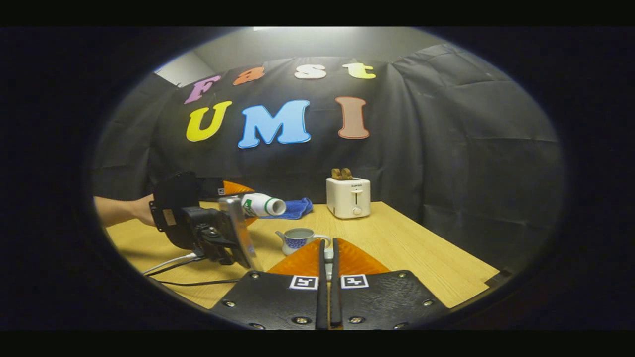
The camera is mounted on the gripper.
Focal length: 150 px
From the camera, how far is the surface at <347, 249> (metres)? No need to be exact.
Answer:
0.11
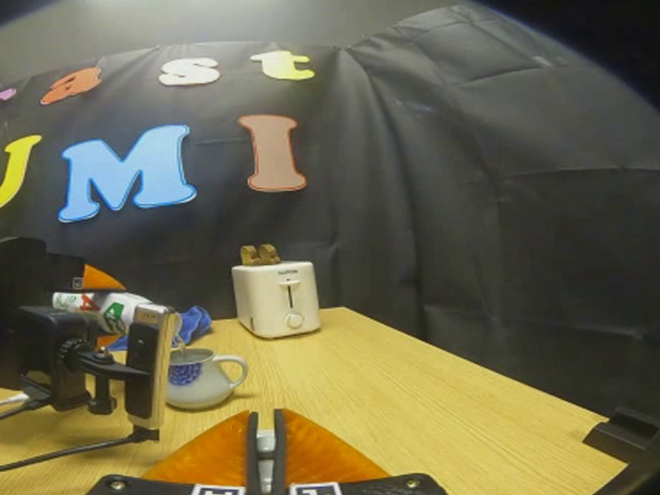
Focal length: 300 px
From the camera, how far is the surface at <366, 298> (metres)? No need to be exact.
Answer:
0.82
